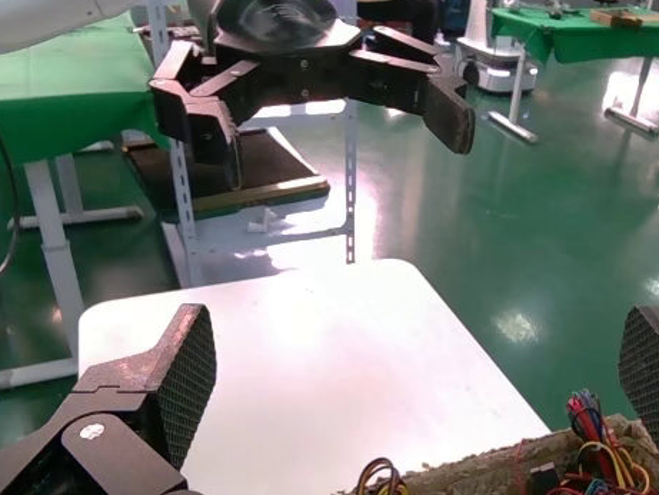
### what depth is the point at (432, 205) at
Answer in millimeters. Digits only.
3000

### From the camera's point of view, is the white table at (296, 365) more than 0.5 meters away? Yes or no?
Yes.

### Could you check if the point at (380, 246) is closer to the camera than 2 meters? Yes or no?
No.

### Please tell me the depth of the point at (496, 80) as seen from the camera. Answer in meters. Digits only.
4.51

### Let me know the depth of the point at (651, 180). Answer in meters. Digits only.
3.21

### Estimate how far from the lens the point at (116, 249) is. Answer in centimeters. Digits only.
242

